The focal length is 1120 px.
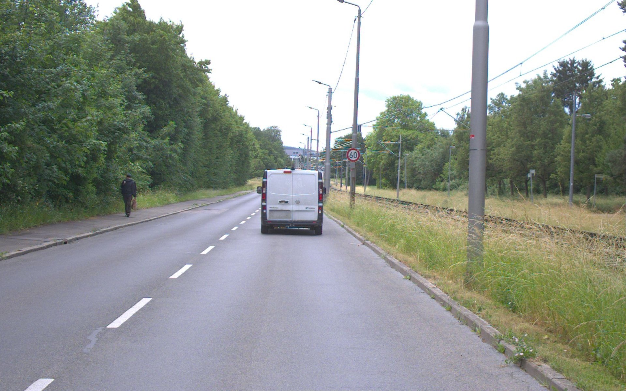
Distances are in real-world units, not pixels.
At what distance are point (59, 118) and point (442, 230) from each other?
43.6ft

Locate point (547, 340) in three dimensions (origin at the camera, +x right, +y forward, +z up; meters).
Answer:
(2.11, 9.93, -1.31)

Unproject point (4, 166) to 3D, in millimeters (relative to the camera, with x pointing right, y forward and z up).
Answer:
(-7221, 26342, 601)

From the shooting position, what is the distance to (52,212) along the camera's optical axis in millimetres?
32299

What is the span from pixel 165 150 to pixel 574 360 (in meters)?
58.9

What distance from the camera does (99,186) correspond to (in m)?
39.0

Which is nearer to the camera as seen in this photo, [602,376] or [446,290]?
[602,376]

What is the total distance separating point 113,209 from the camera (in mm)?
43340

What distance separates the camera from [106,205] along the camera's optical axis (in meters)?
41.3

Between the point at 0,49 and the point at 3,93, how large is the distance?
351cm

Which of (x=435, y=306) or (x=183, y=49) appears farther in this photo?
(x=183, y=49)

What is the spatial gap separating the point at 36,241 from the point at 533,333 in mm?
16916

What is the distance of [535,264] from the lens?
39.1 feet

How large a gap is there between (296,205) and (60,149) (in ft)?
25.0

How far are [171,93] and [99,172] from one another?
3664 centimetres

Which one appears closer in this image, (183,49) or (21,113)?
(21,113)

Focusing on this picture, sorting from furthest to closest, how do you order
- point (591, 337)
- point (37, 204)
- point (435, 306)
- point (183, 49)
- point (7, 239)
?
point (183, 49) → point (37, 204) → point (7, 239) → point (435, 306) → point (591, 337)

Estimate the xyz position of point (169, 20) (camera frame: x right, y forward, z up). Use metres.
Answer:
(-9.51, 75.23, 11.47)

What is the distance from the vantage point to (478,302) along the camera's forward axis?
509 inches

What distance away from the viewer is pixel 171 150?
66.2m

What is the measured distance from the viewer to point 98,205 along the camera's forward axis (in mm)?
41034

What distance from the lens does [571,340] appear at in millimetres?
10074

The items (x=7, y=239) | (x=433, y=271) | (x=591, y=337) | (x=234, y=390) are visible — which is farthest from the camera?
(x=7, y=239)
